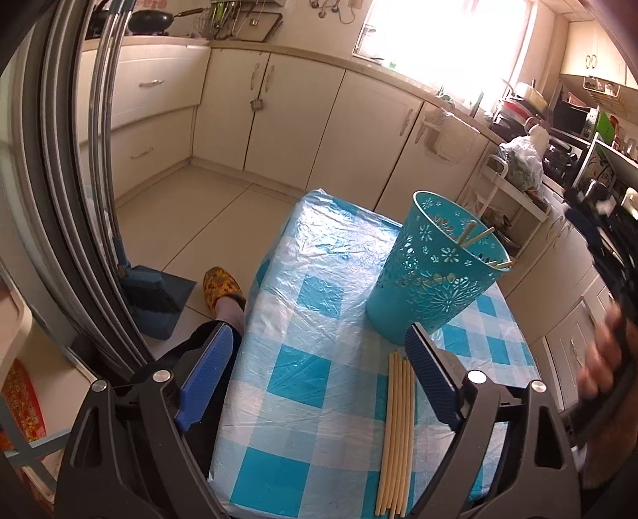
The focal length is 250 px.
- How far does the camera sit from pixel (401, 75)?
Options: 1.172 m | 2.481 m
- 1.172 m
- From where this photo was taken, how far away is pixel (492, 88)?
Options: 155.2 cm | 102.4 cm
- 102.4 cm
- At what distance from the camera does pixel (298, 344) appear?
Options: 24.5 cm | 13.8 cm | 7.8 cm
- 24.5 cm
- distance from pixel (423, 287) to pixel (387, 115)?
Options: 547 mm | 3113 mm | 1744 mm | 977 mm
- 977 mm
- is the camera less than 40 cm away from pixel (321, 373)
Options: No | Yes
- Yes
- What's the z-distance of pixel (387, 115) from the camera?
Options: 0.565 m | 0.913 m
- 0.913 m
